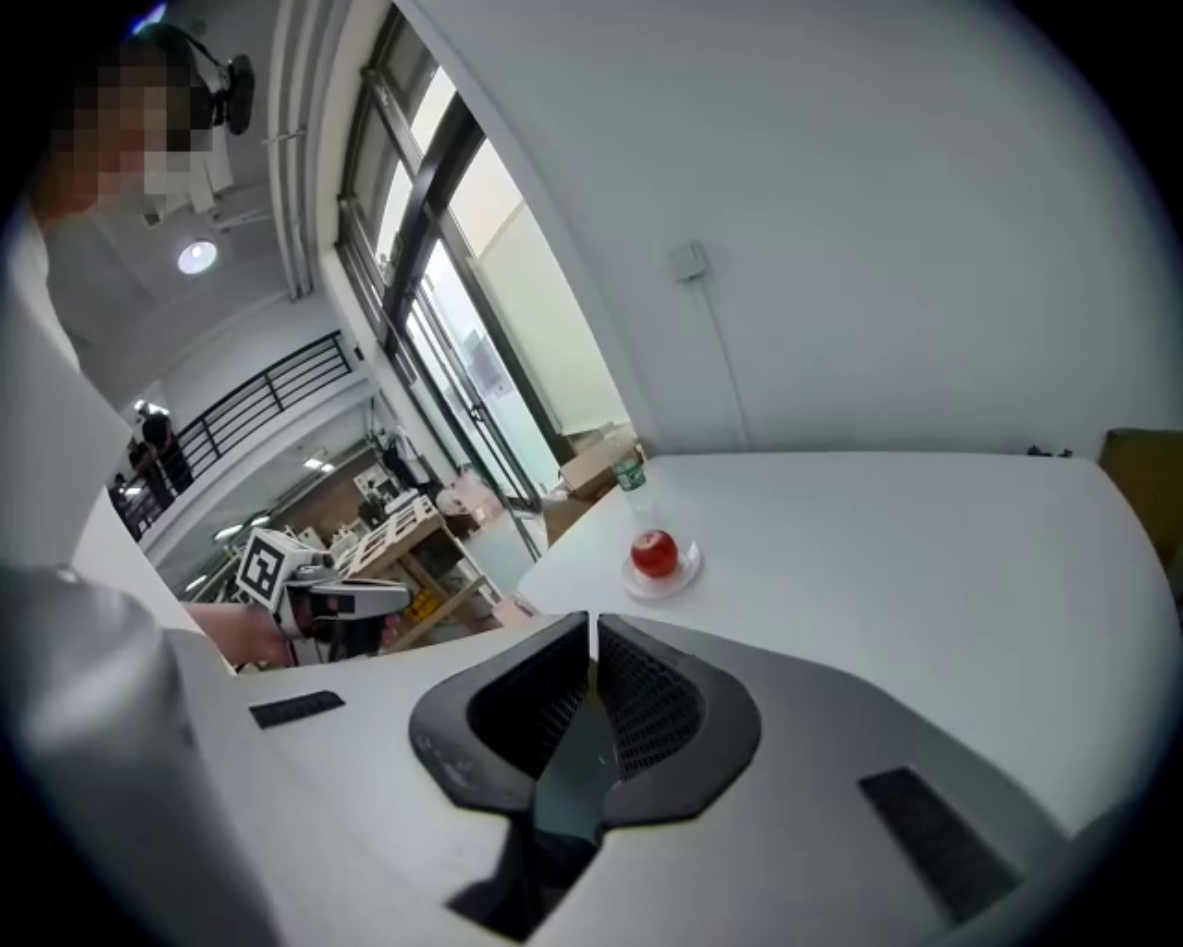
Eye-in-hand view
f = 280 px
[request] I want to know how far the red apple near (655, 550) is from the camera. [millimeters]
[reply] 428 mm
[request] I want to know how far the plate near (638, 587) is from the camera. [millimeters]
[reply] 429 mm
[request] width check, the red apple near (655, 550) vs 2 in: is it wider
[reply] yes
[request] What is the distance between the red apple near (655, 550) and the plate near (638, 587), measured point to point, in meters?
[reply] 0.066 m
